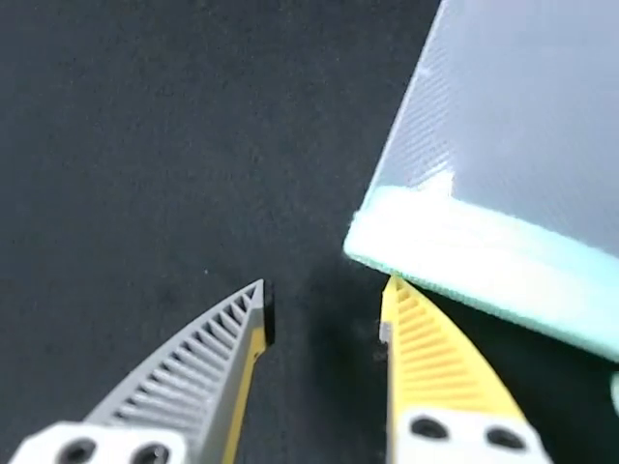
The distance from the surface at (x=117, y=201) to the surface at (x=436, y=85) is 0.130 metres.
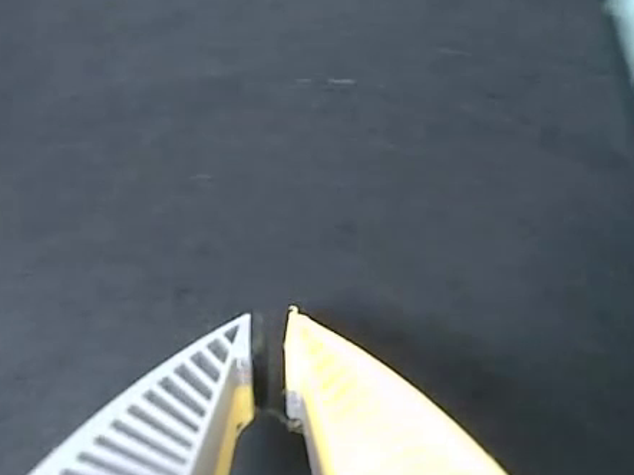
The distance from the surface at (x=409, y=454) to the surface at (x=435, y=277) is 0.056 metres.
